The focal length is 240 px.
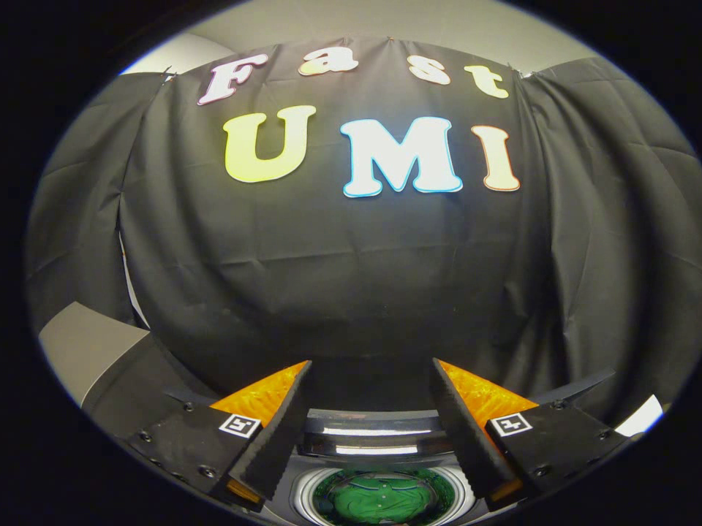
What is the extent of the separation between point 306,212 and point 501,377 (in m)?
1.080

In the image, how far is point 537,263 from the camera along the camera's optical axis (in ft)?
2.131

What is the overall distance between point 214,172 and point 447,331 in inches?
39.74

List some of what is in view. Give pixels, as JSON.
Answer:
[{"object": "green garment", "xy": [379, 501]}]

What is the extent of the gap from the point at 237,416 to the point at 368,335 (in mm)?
711

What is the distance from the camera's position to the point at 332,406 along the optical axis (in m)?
0.811

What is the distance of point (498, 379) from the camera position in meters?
0.787

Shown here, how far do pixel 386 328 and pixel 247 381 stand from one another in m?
0.638

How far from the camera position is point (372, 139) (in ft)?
2.094

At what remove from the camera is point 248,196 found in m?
0.684

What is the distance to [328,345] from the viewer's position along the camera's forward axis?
757 millimetres

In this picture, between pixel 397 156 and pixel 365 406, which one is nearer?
pixel 397 156

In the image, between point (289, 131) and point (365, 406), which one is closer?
point (289, 131)

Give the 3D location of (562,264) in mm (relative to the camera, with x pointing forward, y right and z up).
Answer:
(529, 653, 6)

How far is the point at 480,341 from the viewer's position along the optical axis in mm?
768

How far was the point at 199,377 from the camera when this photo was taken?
2.604 ft

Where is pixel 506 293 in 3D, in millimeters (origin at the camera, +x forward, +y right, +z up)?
(745, 572, -125)
